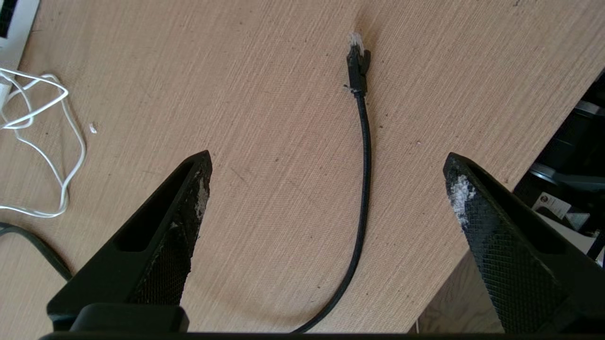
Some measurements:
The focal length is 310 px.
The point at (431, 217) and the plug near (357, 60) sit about 11.9 centimetres from each other.
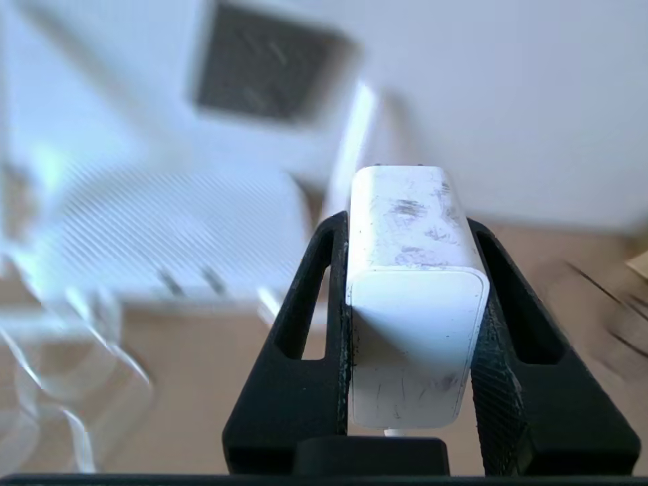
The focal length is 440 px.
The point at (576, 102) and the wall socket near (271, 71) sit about 29.9 centimetres from each other.
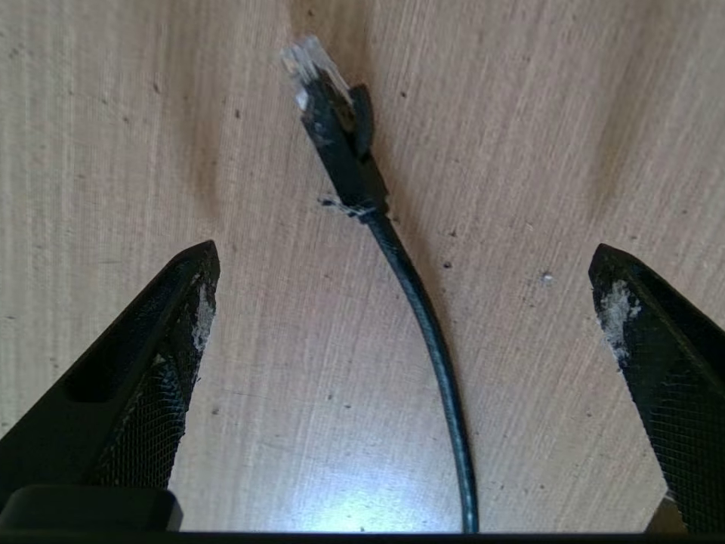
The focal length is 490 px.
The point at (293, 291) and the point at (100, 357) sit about 6.4 centimetres from each other.
